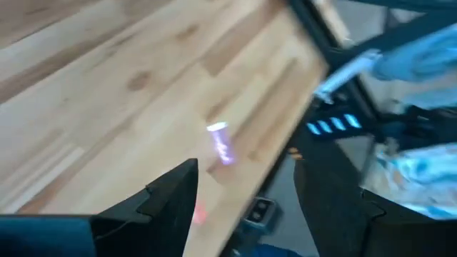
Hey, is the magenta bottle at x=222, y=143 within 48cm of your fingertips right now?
Yes
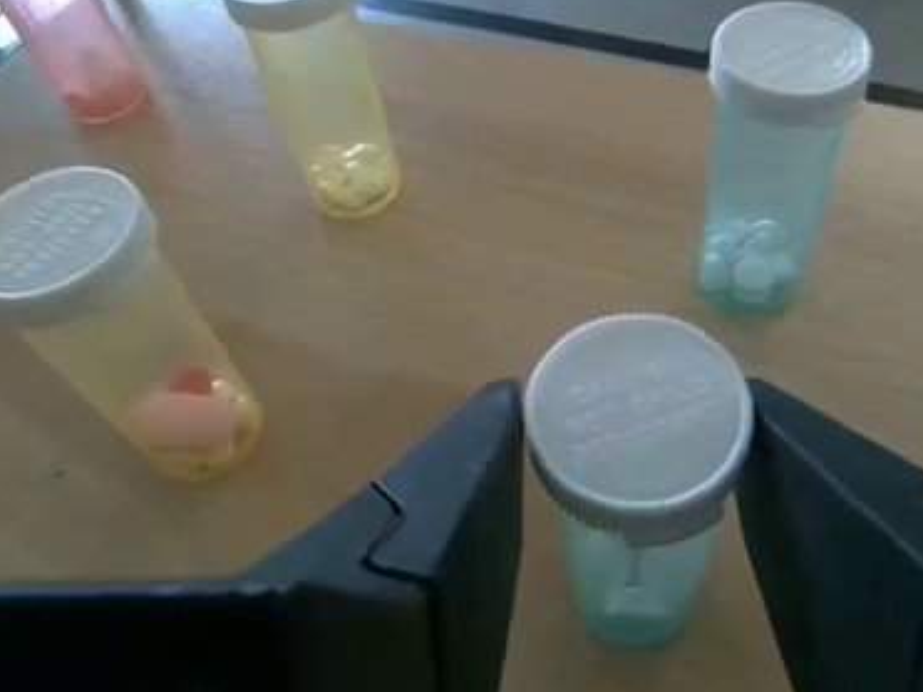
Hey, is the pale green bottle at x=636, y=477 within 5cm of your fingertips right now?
Yes
